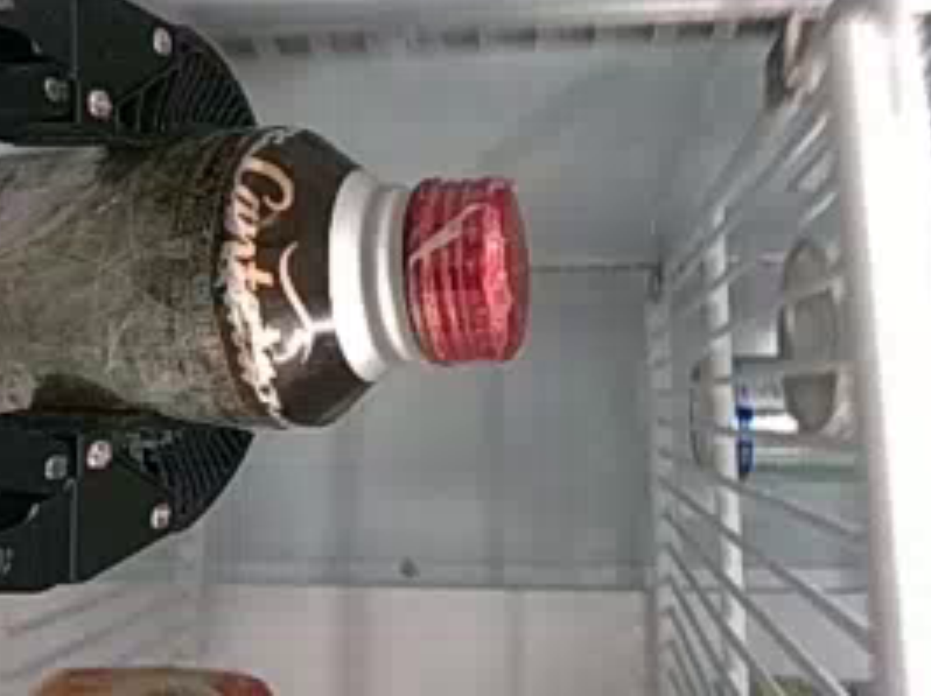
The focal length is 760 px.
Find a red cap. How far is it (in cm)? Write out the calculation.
Position in the image: (467, 271)
Opposite edges: (465, 180), (465, 361)
Size in the image = 361 - 180 = 181 px
Real size: about 3.2 cm
Depth = focal length * real size / size in the image = 760 * 3.2 / 181 = 13.4 cm
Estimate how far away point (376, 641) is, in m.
0.44
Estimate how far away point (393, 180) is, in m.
0.30
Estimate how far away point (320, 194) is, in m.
0.14
